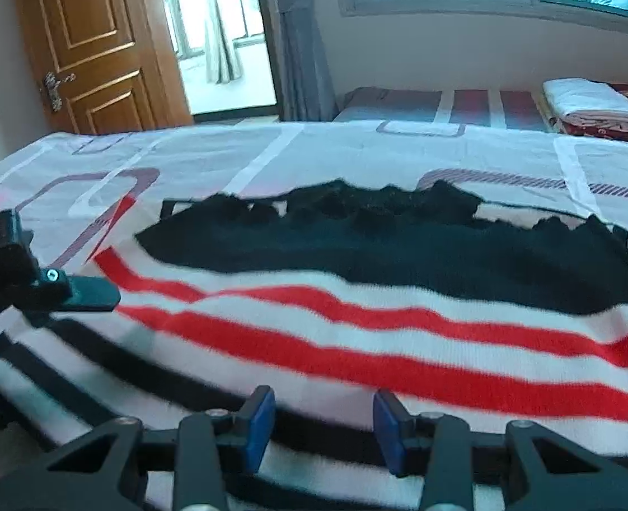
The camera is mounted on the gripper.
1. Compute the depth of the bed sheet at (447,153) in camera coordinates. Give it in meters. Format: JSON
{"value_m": 0.41}
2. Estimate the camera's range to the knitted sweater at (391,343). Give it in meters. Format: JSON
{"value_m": 0.18}
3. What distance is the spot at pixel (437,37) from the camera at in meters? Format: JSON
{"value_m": 1.62}
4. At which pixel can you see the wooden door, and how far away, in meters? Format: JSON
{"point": [89, 24], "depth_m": 1.66}
